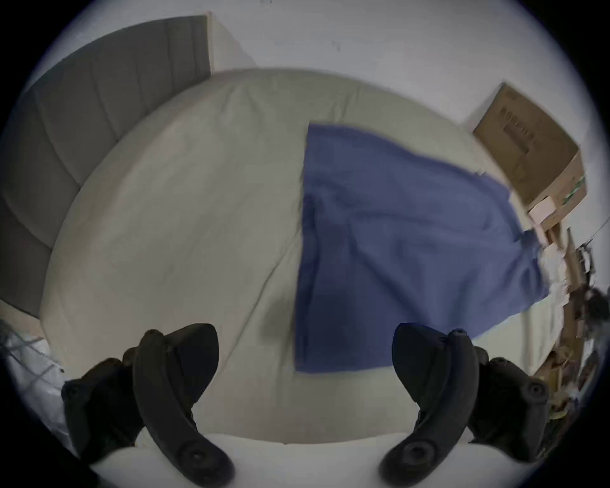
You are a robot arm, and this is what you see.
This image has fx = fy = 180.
Give me the depth of the spot at (421, 350). Answer: 6.2 centimeters
Does the spot at (254, 349) sit beyond the 7 centimeters mark from the camera? Answer: Yes
Looking from the camera, how much further away is the spot at (391, 113) than the spot at (461, 276)? Answer: 20.8 centimeters
How far does the camera sit from the spot at (173, 259)? Answer: 14.5 centimeters
What's the camera depth reading for the spot at (344, 351)? Answer: 12.9 centimeters
Between the spot at (173, 259) and the spot at (461, 276), how far is it? Answer: 32.8 centimeters
